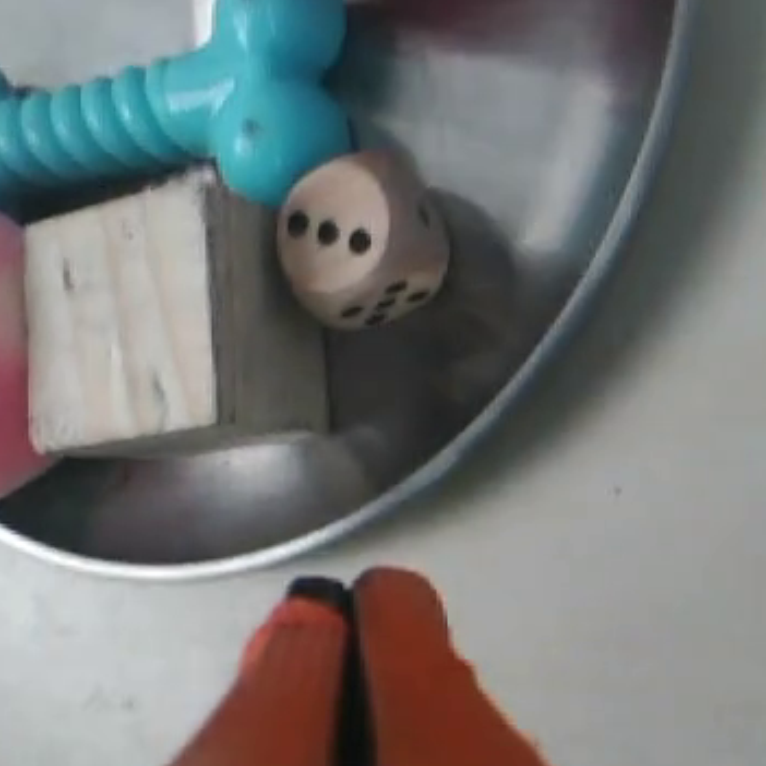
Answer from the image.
Measured left/right from the fingertips, the die at pixel (363, 230) sits 3 millimeters to the right.
To line the gripper up with the bone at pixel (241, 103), it needs to move 24 millimeters to the left.
Counting only the direction the gripper points, the bone is ahead of the jaw tips by 150 millimeters.
Ignoring sideways offset, the die at pixel (363, 230) is ahead of the fingertips along the approach axis by 121 millimeters.
